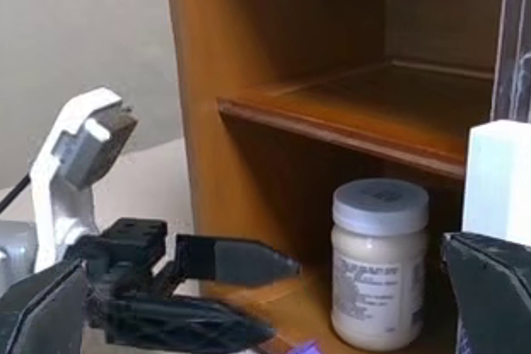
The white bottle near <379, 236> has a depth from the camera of 39 centimeters.
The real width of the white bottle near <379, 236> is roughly 5 centimeters.
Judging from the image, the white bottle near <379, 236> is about 11 centimeters long.
